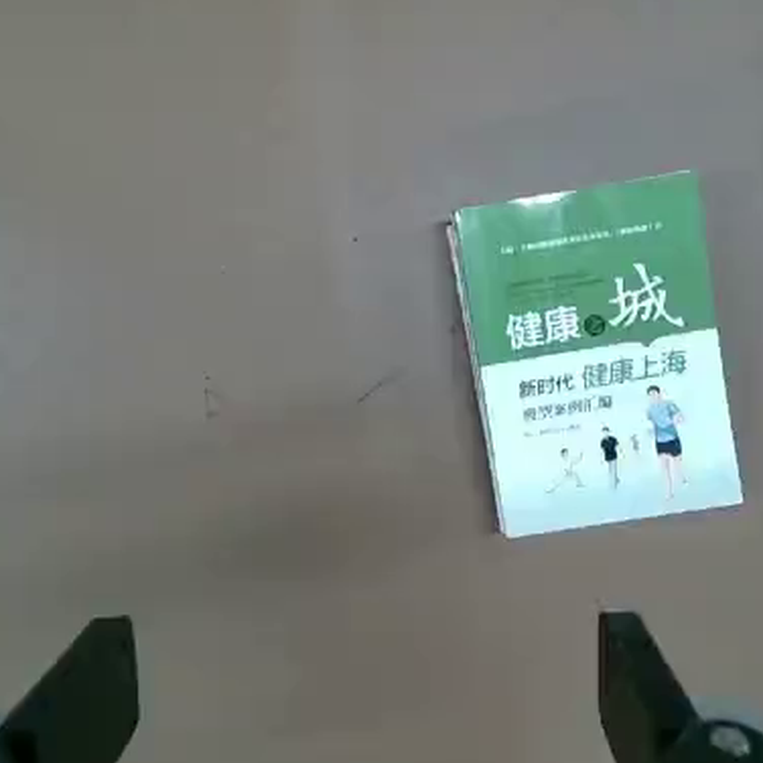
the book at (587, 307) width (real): 17.4cm
